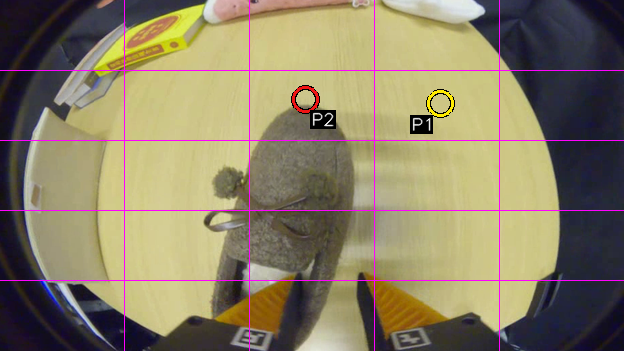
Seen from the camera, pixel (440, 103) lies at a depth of 20.6 cm.
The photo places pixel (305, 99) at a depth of 21.8 cm.
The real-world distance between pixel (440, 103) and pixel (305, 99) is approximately 15.4 cm.
